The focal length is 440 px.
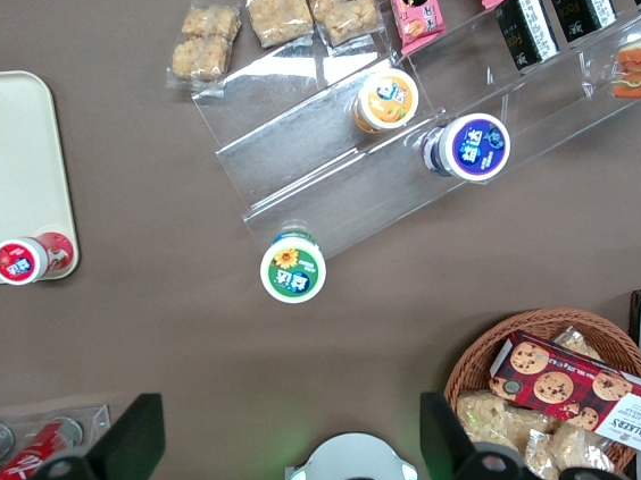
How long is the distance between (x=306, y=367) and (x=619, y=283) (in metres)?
0.469

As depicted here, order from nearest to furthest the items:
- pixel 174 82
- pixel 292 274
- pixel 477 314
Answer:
pixel 292 274
pixel 174 82
pixel 477 314

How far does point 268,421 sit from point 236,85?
47.1cm

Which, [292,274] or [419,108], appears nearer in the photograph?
[292,274]

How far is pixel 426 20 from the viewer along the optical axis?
0.502 m

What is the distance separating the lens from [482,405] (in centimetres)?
58.7

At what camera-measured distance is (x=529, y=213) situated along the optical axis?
0.604 metres

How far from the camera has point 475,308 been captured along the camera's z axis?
2.039 ft

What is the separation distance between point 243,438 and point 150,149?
0.430 metres

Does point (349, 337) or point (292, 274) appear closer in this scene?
point (292, 274)

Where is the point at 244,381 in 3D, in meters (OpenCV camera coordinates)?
(-0.108, 0.204, 0.624)

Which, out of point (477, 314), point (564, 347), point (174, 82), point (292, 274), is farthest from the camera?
point (477, 314)

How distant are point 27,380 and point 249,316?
0.328m

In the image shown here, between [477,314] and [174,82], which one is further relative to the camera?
[477,314]

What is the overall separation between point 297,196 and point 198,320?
0.269 m

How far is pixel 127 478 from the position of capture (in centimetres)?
11.2

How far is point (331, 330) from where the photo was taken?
0.619 metres

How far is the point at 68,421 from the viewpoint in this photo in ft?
1.936

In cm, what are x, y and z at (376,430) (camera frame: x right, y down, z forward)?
(8.3, 28.4, 64.3)

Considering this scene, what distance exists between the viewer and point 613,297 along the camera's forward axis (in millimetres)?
627

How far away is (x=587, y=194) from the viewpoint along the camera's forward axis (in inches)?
23.76

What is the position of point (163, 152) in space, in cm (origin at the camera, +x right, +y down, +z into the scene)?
(-20.6, -11.5, 57.5)

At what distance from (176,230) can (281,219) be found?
0.688 feet
